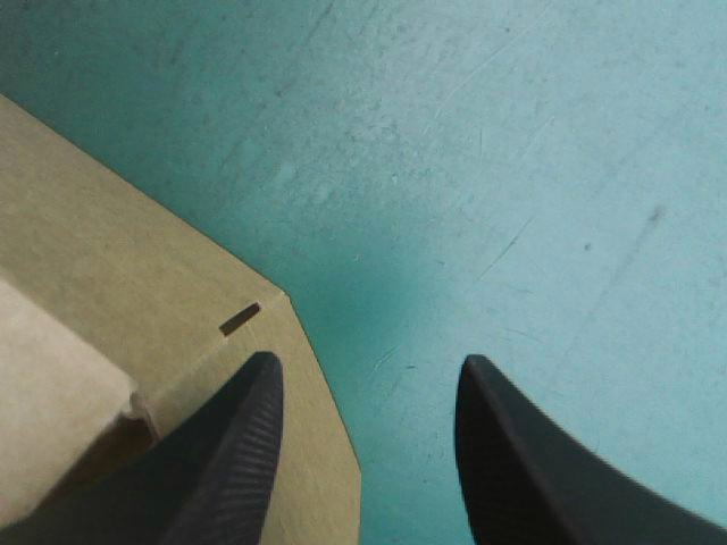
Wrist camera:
(1) From the camera's viewpoint, is the point at (340, 112) closer in than the point at (239, 404)? Write 1 for yes and 0 for no.
Solution: 0
(2) Now find how far the point at (239, 404) is from the point at (379, 191).
Solution: about 195 millimeters
(3) What's the depth to the point at (665, 185)?
Solution: about 280 millimeters
(4) What is the distance between the point at (340, 112) and the point at (367, 250), measured point to point?
Solution: about 69 millimeters
(5) Find the depth of the point at (113, 141).
Solution: about 277 millimeters
(6) What is the distance between the point at (665, 185) and the point at (113, 141), measured point to point?
Solution: about 273 millimeters
(7) Estimate depth: the point at (643, 132).
Solution: about 280 millimeters
